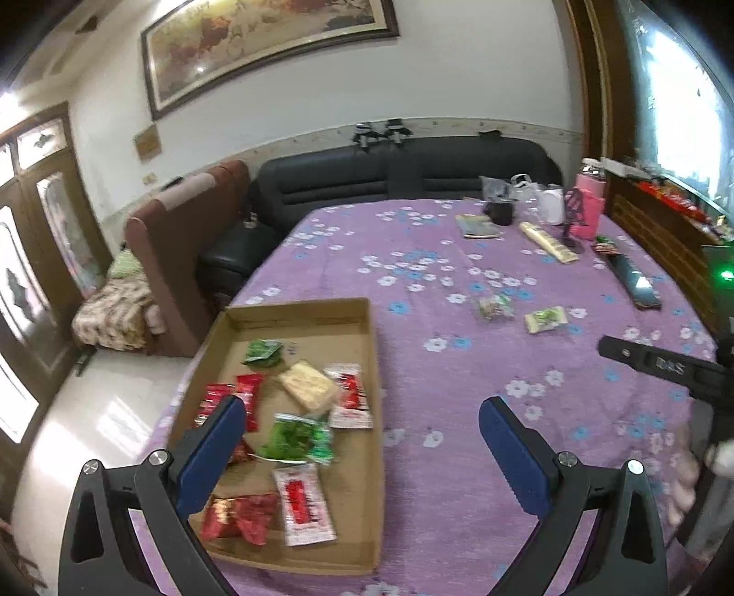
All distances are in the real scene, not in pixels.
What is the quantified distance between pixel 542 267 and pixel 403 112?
4.724 feet

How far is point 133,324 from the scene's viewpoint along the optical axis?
122.5 centimetres

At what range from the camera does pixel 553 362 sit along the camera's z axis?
0.882 ft

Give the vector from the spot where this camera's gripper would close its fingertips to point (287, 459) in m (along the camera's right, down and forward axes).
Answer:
(-0.061, 0.081, 0.071)

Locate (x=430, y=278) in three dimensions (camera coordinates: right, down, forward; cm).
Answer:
(10.3, -5.9, 42.1)

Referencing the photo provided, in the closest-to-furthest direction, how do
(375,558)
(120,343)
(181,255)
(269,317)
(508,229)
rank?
(375,558) < (269,317) < (508,229) < (181,255) < (120,343)

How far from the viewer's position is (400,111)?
1324 millimetres

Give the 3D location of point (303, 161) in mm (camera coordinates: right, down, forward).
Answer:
(-338, -890, 1415)

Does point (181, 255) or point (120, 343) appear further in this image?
point (120, 343)

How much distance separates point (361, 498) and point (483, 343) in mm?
218

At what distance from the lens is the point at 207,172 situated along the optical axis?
128.6cm

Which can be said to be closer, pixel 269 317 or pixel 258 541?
pixel 258 541

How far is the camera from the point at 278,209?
4.911 ft

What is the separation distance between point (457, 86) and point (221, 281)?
1713mm

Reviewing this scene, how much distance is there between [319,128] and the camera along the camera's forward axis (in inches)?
56.74

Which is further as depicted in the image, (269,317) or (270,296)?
(270,296)

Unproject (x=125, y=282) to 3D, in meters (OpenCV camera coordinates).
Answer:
(-1.887, -0.270, 1.644)

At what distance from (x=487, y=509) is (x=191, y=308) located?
1461 millimetres

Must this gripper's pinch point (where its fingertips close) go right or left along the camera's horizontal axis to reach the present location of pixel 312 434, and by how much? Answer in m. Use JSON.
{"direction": "left", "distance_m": 0.043}

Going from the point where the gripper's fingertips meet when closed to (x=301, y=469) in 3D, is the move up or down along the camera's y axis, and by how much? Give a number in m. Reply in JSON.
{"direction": "down", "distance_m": 0.094}

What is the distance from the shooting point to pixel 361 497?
0.196m

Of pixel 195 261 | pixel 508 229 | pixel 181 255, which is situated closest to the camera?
pixel 508 229

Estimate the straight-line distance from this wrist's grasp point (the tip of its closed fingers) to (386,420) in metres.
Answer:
0.143

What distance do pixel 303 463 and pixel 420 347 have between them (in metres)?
0.183

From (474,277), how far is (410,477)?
30.9 centimetres

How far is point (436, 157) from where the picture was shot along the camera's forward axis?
1292mm

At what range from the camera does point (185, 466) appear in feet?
0.208
